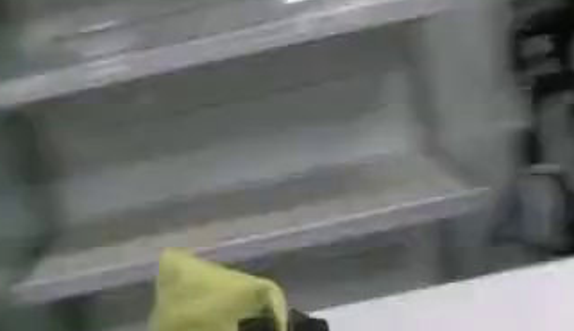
dist the point at (310, 2) to the point at (117, 310) (m)?
0.89 m
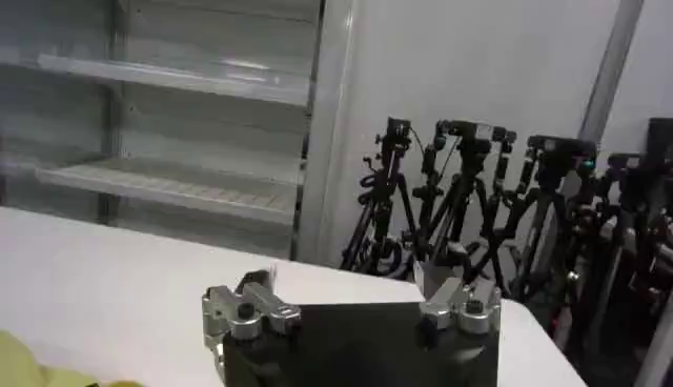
dist the point at (602, 161) to the point at (587, 188) (m)?
0.64 m
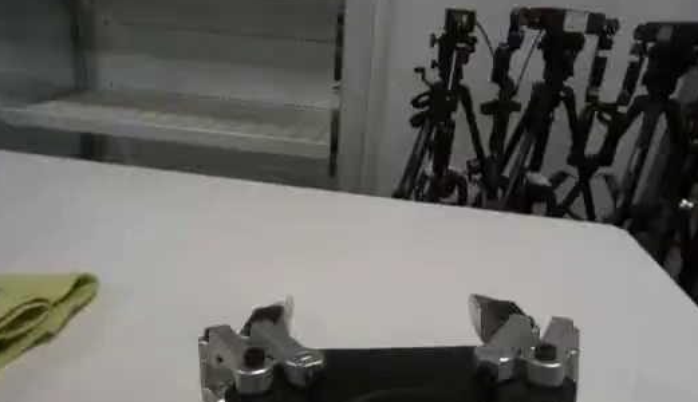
dist the point at (375, 15) to the point at (131, 145) (m)?
0.94 m
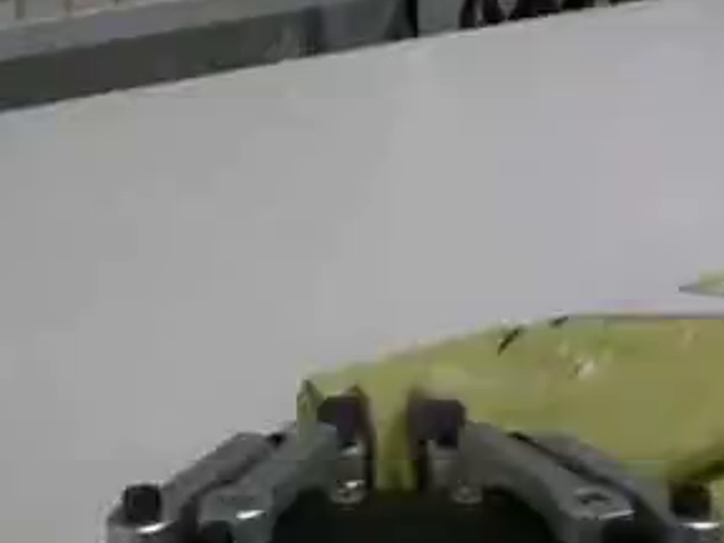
dist the point at (121, 23) to the point at (398, 131) (m)?
0.59 m
